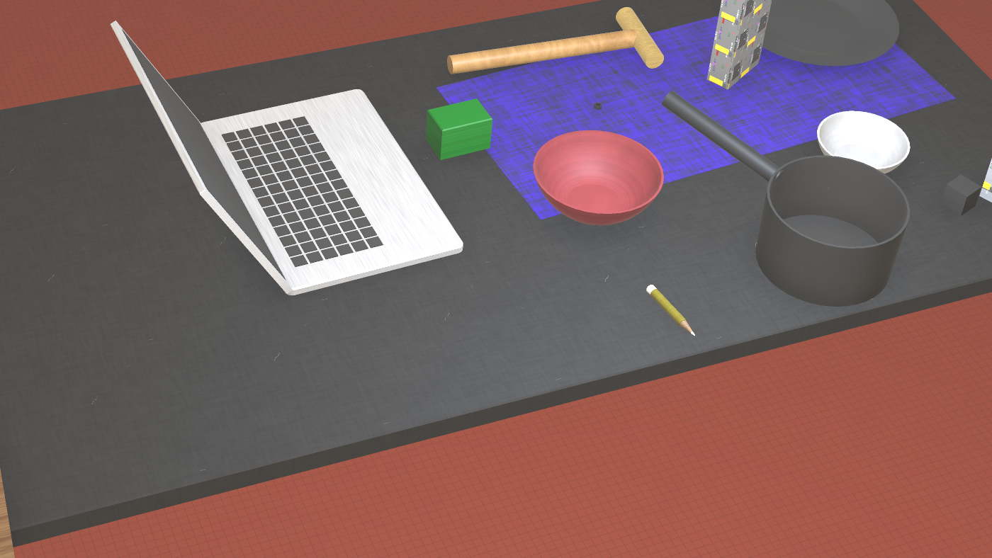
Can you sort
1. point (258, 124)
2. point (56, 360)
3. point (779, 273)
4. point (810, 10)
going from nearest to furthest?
1. point (56, 360)
2. point (779, 273)
3. point (258, 124)
4. point (810, 10)

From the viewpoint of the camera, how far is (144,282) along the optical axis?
2.136 metres

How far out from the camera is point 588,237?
225.2 cm

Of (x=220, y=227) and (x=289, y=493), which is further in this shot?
(x=289, y=493)

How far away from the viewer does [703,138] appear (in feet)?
7.914

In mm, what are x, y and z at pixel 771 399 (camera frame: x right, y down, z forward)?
(443, 193, 2968)

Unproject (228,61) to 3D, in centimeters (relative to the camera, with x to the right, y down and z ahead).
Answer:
(-51.0, -41.5, 352.4)

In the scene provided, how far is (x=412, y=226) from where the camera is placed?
2.225 metres

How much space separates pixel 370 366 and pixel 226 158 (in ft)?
1.278

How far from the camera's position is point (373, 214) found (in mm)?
2235

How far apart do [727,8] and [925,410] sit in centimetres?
88.2

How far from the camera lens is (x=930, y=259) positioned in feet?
7.442

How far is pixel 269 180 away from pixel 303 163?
5.4cm

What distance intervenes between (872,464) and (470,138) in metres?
0.946

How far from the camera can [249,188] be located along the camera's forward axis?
2255 mm

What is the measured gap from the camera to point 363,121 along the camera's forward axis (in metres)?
2.367

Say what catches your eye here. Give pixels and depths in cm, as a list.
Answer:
- block (458, 129): 231.6 cm
- plate (830, 30): 261.0 cm
